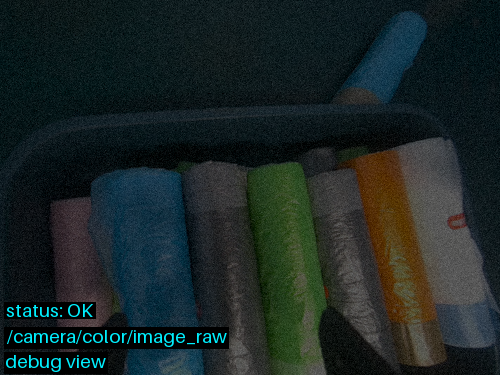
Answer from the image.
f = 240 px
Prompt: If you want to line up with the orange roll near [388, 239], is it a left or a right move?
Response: right

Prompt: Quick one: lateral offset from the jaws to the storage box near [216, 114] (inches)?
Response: 0.1 inches left

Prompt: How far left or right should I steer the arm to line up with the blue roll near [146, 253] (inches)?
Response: 1.6 inches left

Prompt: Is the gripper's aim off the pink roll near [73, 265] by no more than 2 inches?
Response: no

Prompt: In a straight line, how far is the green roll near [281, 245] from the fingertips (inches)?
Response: 2.7 inches

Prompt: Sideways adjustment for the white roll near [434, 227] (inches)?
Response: 6.4 inches right

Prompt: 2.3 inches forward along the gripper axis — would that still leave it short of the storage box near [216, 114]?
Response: yes

